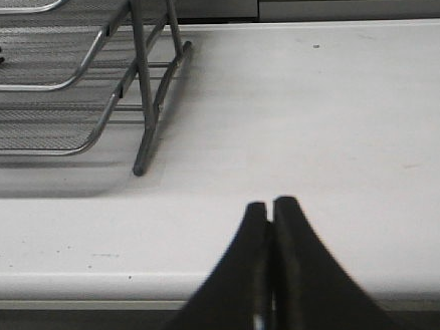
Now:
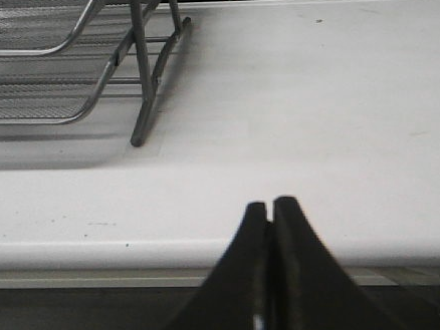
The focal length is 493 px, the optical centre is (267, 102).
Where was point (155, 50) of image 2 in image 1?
[157, 75]
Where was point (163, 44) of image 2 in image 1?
[164, 70]
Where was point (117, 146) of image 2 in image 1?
[119, 175]
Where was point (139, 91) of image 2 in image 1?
[141, 118]
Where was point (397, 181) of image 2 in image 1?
[390, 214]
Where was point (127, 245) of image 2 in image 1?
[129, 277]
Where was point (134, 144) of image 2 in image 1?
[136, 173]
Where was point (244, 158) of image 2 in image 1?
[243, 189]
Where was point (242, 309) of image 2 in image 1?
on the gripper
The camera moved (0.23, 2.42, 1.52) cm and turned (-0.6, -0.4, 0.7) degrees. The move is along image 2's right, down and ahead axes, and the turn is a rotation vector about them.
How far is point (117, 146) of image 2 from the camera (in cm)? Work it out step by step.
Match in image 1: (119, 175)
Lens distortion: small
Without the rotation = (119, 175) rotated by (0.6, 0.4, -0.7) degrees = (124, 171)
Shift in y = 171 - 146 = 25 px
Pixels from centre = 171 - 102 = 69 px
Depth = (focal length * move down - pixels from centre * move ahead) / shift = (493 * 2.42 - 69 * 1.52) / 25 = (1193.06 - 104.88) / 25 = 1088.18 / 25 = 43.5 cm
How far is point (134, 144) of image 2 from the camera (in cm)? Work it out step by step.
Match in image 1: (136, 173)
Lens distortion: small
Without the rotation = (136, 173) rotated by (0.6, 0.4, -0.7) degrees = (141, 169)
Shift in y = 169 - 144 = 25 px
Pixels from centre = 169 - 102 = 67 px
Depth = (focal length * move down - pixels from centre * move ahead) / shift = (493 * 2.42 - 67 * 1.52) / 25 = (1193.06 - 101.84) / 25 = 1091.22 / 25 = 43.6 cm
